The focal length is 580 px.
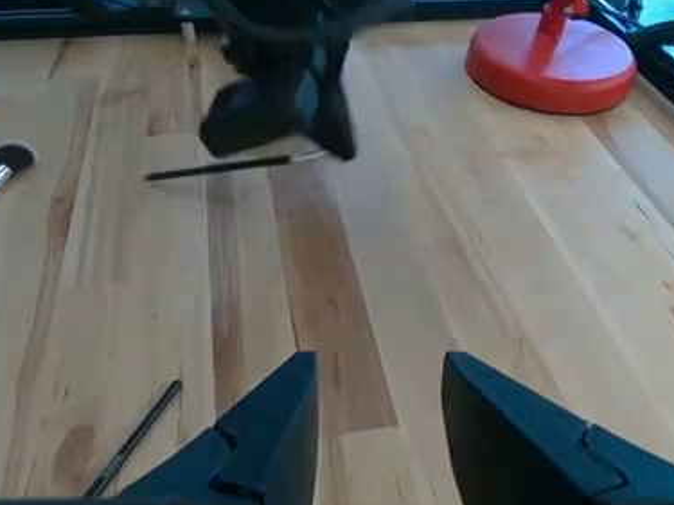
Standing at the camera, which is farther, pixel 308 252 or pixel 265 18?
pixel 308 252

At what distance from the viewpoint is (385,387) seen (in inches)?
11.82

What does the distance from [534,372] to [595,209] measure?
15.7cm

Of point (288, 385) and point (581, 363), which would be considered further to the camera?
point (581, 363)

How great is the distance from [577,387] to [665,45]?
1.340ft

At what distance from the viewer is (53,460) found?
264 millimetres

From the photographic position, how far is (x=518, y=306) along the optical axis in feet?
1.126

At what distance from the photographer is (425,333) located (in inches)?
12.85

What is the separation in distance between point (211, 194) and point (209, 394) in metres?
0.160

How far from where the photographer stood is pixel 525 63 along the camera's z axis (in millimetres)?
505

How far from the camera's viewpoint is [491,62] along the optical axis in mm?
513

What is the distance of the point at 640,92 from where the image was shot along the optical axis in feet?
1.739

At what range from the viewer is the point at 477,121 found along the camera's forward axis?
486 mm

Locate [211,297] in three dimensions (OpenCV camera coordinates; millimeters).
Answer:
(-73, 26, 340)

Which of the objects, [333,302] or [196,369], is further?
[333,302]

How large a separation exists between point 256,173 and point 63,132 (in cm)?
16.0

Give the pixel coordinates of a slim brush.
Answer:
(229, 168)

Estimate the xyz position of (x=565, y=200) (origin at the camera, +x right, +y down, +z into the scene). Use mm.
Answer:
(162, -37, 415)
